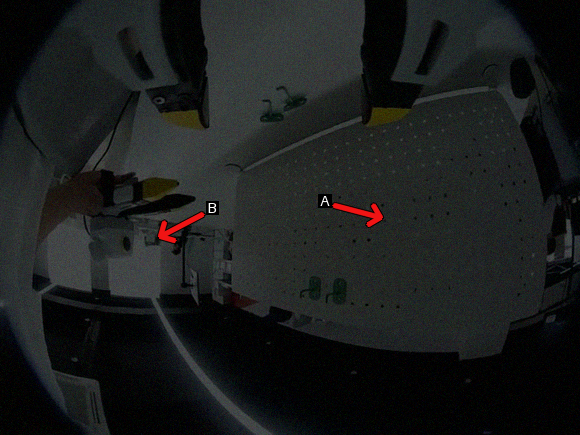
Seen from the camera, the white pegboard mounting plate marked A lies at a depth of 10.7 inches.
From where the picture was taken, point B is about 125.3 inches away.
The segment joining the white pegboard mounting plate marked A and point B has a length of 156.0 inches.
